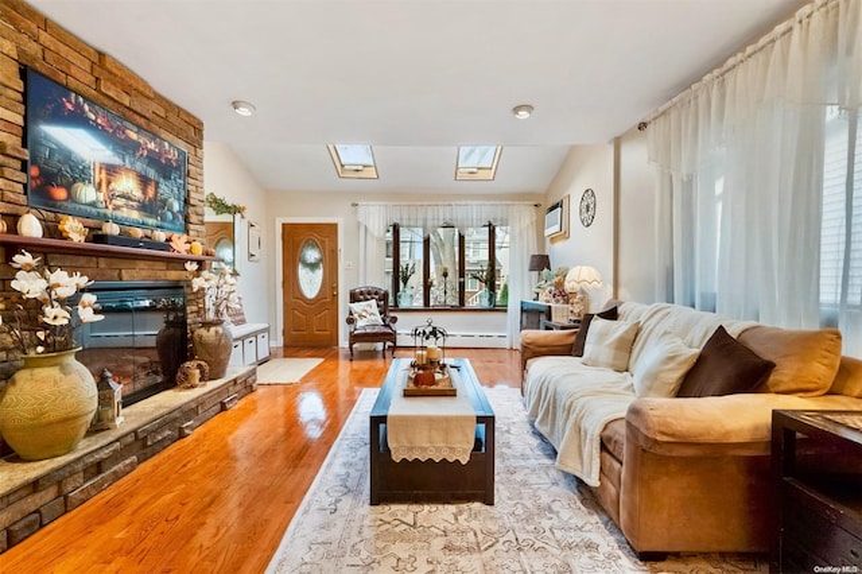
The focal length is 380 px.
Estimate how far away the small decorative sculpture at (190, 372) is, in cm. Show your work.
Edges: (176, 374), (209, 374)
Actual size ≈ 25.6 cm
Apparent size = 209 − 176 = 33 px
Depth = focal length × actual size ÷ apparent size = 380 × 25.6 ÷ 33 = 294.8 cm
